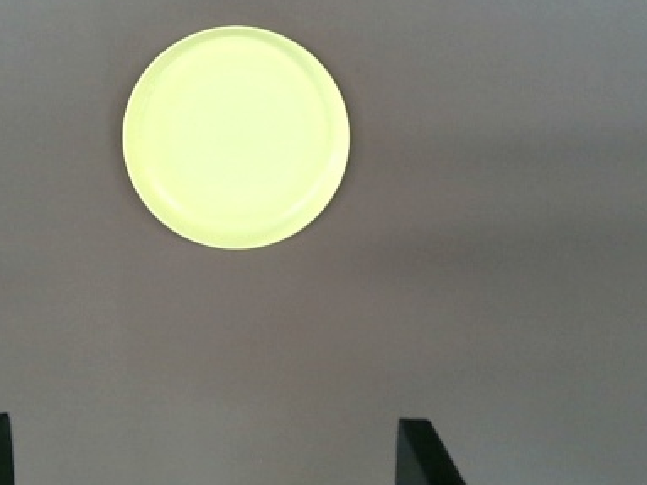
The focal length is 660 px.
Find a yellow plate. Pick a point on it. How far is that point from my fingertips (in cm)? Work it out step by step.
Where the fingertips would meet: at (211, 435), depth ≈ 16.4 cm
Yellow plate: at (237, 139), depth ≈ 55.0 cm
Ahead = object depth - fingertip depth = 55.0 - 16.4 = 38.6 cm
Right of the fingertips ≈ -0.3 cm
Down from the fingertips ≈ -10.8 cm
Distance = sqrt(ahead^2 + right^2 + down^2) = sqrt(38.6^2 + (-0.3)^2 + (-10.8)^2) = 40.1 cm
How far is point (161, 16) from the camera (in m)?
0.524
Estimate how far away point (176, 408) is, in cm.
61.6
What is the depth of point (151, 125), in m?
0.543
